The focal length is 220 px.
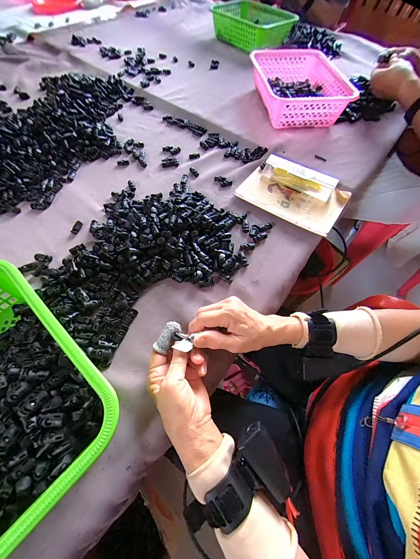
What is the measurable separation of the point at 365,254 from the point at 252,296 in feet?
2.062

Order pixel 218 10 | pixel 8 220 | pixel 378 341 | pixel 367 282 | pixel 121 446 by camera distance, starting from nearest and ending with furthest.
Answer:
pixel 121 446
pixel 378 341
pixel 8 220
pixel 218 10
pixel 367 282

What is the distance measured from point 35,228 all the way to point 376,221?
921 millimetres

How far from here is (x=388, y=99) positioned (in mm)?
629

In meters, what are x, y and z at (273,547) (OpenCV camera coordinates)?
(0.058, 0.242, 0.195)

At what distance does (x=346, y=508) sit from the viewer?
0.763ft

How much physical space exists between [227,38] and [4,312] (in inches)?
46.76

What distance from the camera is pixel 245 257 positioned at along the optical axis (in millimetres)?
397

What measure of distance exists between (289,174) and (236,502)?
52.7 cm

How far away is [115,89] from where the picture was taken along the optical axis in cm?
66.5

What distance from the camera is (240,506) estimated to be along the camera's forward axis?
0.206 meters

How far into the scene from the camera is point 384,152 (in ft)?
1.845

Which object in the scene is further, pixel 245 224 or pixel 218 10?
pixel 218 10

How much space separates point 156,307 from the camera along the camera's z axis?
0.353 meters

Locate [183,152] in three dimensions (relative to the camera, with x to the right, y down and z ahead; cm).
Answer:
(-6.8, -32.0, 54.4)

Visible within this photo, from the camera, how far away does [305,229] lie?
1.386ft

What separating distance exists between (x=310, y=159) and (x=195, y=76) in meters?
0.503

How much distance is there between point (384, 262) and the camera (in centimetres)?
100.3

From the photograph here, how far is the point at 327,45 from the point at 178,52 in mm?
773

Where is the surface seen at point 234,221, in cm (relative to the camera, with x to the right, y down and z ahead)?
(4.9, -11.7, 43.3)

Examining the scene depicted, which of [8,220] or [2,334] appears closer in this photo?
[2,334]

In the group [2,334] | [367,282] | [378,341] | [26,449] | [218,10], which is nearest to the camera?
[26,449]

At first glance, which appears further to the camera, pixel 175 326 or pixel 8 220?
pixel 8 220
